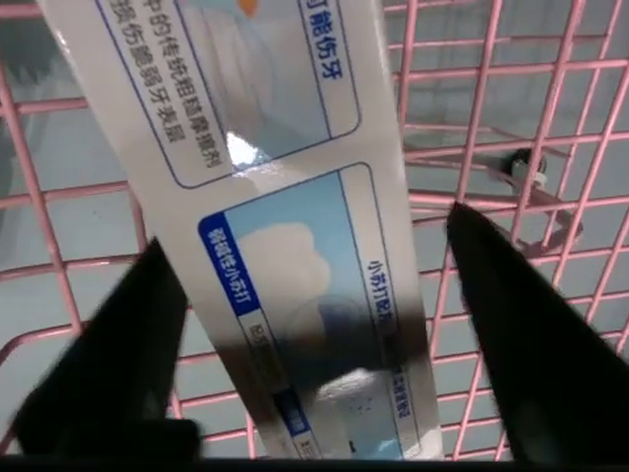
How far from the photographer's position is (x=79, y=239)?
0.801m

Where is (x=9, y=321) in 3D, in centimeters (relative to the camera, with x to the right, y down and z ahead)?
(-64.5, 18.2, 86.0)

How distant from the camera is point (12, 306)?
844 mm

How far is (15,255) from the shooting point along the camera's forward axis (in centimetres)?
80.9

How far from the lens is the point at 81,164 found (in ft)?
2.455

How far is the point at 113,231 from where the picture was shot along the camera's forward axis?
796mm

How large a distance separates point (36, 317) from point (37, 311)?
14mm

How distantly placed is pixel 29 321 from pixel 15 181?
0.300 m

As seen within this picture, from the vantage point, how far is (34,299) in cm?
84.1

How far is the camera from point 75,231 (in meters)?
0.792

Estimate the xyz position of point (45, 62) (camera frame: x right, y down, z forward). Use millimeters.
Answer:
(-431, -279, 658)

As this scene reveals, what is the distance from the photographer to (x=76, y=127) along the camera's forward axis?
717mm
